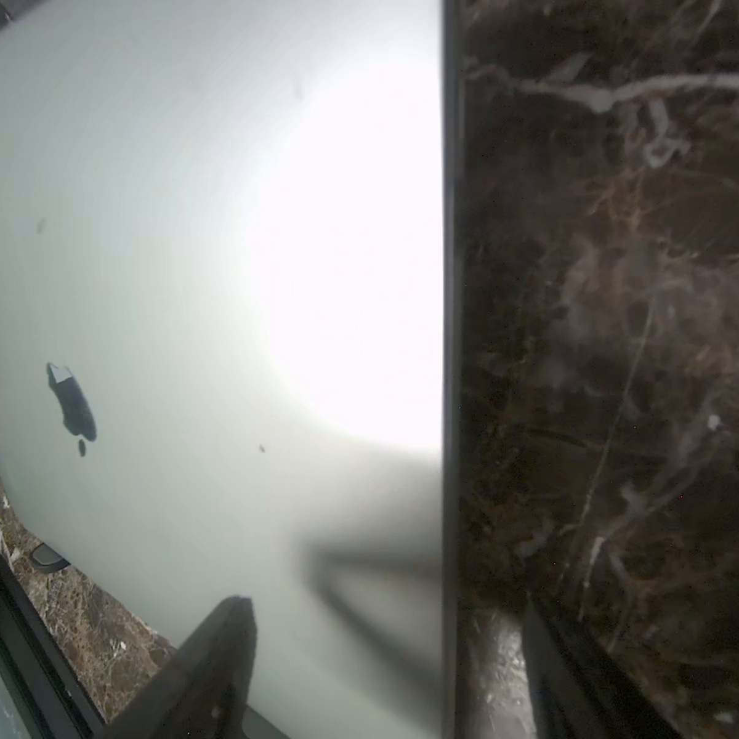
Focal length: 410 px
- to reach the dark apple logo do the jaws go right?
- no
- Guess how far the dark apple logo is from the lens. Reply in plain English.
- Relative to the camera, the dark apple logo sits at a depth of 160 mm.
